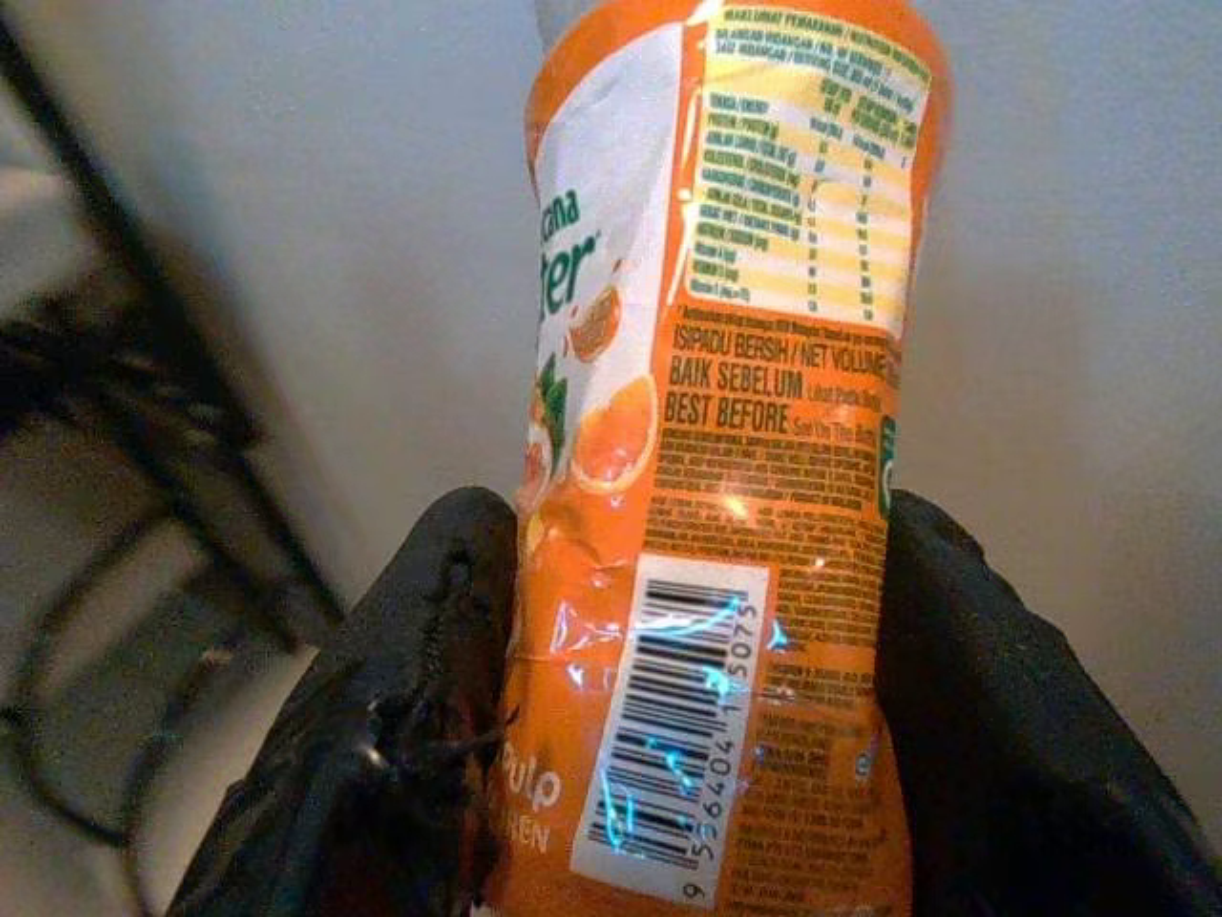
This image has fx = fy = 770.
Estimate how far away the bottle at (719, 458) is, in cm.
7.6
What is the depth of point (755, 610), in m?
0.067
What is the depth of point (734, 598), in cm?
6.7
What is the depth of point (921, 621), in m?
0.071
